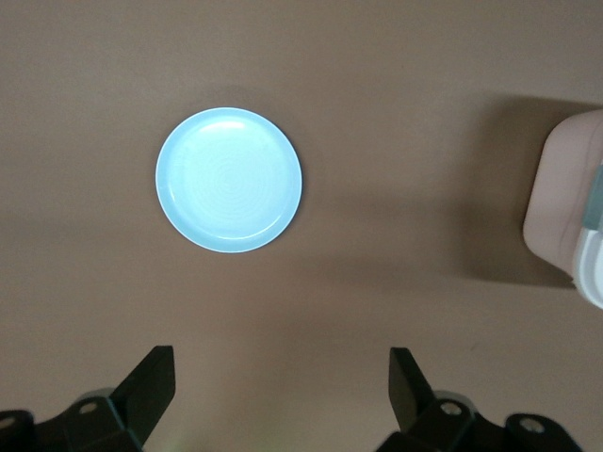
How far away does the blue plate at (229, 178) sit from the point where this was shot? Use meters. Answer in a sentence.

Measured from the camera, the blue plate at (229, 178) is 0.476 m away.

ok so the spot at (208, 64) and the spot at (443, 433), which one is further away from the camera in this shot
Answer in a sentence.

Of the two, the spot at (208, 64) and the spot at (443, 433), the farther is the spot at (208, 64).

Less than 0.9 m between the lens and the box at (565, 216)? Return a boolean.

true

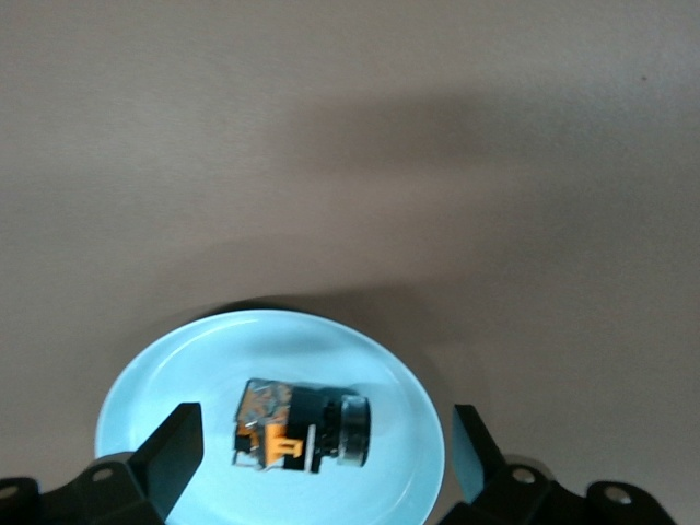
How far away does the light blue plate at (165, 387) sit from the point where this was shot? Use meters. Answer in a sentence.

Measured from the camera, the light blue plate at (165, 387) is 0.226 m away.

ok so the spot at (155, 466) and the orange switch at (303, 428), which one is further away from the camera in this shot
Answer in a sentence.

Of the two, the spot at (155, 466) and the orange switch at (303, 428), the farther is the orange switch at (303, 428).

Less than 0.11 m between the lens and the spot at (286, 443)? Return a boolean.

false

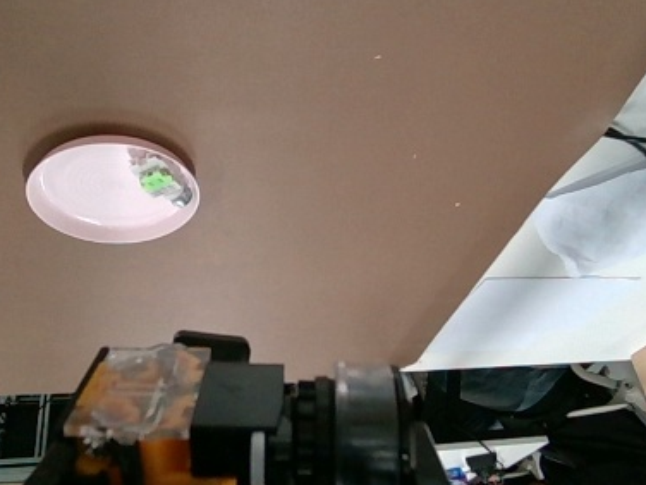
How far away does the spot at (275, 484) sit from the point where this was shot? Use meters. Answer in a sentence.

Measured from the camera, the spot at (275, 484) is 0.122 m away.

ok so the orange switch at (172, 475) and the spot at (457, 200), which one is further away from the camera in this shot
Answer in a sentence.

Of the two, the orange switch at (172, 475) and the spot at (457, 200), the farther is the spot at (457, 200).

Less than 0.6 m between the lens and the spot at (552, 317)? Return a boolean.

false

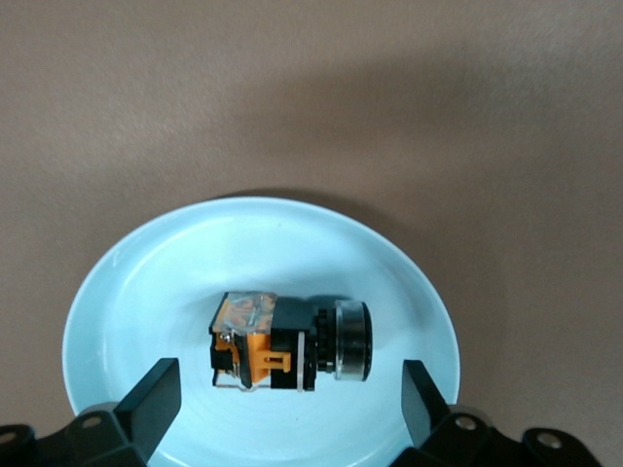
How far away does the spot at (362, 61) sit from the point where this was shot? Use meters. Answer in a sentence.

Measured from the camera, the spot at (362, 61) is 0.150 m away.

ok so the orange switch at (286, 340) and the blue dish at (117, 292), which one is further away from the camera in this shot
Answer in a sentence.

Of the two, the orange switch at (286, 340) and the blue dish at (117, 292), the farther is the blue dish.

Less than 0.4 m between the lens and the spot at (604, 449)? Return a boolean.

true

